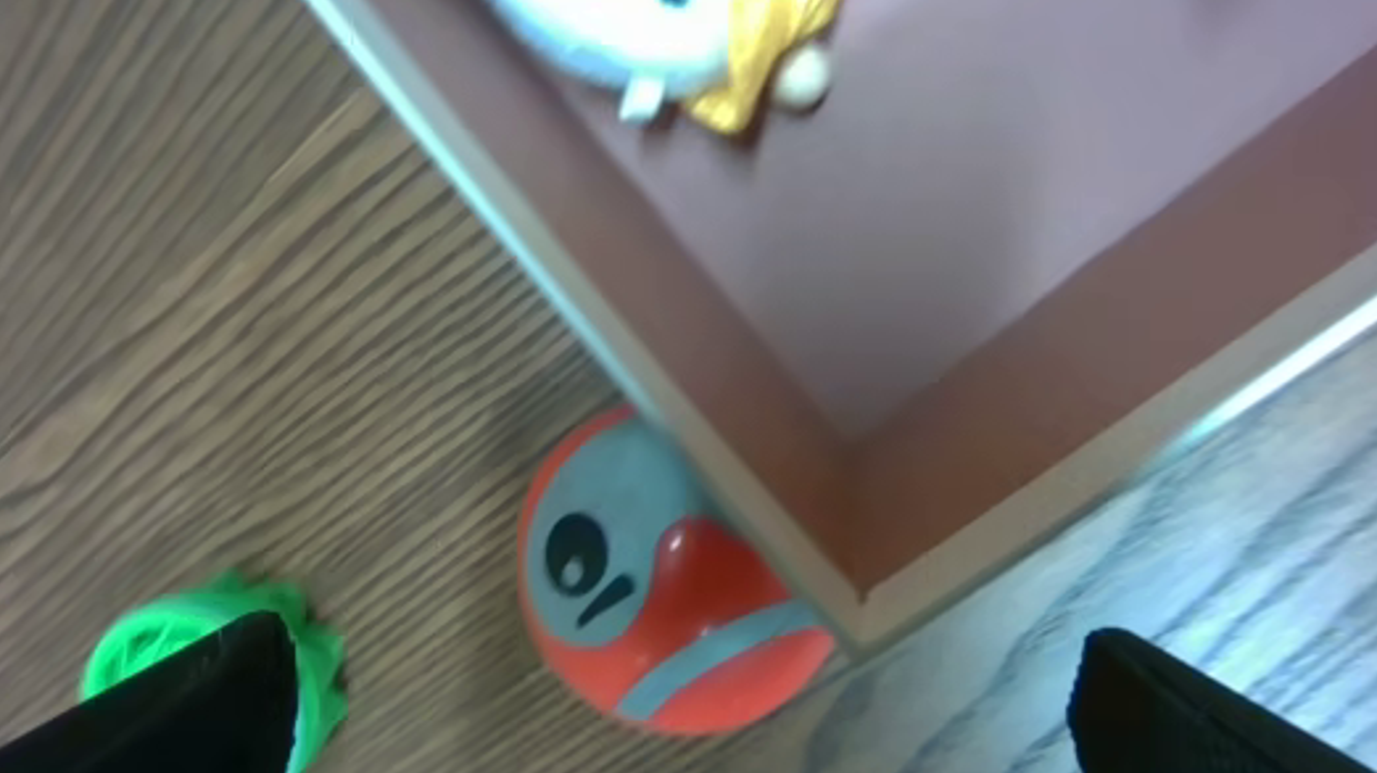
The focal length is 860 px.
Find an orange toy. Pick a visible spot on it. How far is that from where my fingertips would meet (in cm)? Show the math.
Where the fingertips would meet: pixel (680, 657), depth ≈ 9.5 cm
Orange toy: pixel (676, 637), depth ≈ 12.5 cm
Ahead = object depth − fingertip depth = 12.5 − 9.5 = 3.0 cm
Right of the fingertips ≈ -0.1 cm
Down from the fingertips ≈ 0.7 cm
Distance = √(ahead² + right² + down²) = √(3.0² + (-0.1)² + 0.7²) = 3.1 cm
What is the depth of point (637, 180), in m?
0.173
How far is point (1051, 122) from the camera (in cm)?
15.9
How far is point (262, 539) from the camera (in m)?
0.201
